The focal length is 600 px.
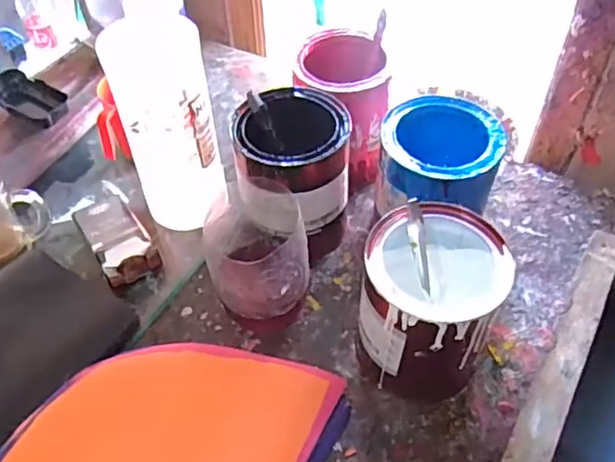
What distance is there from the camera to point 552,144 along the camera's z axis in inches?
29.88

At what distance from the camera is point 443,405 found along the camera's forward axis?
1.701 ft

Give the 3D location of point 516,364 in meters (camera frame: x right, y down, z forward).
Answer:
(0.191, 0.122, 0.544)

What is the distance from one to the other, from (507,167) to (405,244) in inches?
11.46

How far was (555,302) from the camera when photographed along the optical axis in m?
0.58

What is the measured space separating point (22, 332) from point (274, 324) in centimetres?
22.0

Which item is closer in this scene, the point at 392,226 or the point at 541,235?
the point at 392,226

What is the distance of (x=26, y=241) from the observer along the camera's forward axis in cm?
61.5

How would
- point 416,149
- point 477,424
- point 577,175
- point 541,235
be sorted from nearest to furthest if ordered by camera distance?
point 477,424 → point 416,149 → point 541,235 → point 577,175

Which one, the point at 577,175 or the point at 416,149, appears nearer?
the point at 416,149

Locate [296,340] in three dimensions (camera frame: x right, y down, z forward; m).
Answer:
(-0.010, 0.102, 0.559)

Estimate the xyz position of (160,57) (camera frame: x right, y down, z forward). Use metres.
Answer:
(-0.121, -0.143, 0.505)

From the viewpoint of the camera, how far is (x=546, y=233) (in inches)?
25.29

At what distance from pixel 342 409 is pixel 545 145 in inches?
18.05

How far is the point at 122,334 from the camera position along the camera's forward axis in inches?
21.93

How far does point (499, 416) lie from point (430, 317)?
15.1 centimetres

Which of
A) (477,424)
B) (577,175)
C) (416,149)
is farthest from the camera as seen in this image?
(577,175)

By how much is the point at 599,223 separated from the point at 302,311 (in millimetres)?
341

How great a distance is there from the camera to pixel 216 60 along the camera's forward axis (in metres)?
0.84

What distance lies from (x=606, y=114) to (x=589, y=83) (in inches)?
1.75

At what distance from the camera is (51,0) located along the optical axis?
197.1 centimetres

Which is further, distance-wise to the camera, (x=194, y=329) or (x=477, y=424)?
(x=194, y=329)

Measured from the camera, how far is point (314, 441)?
48.2 centimetres
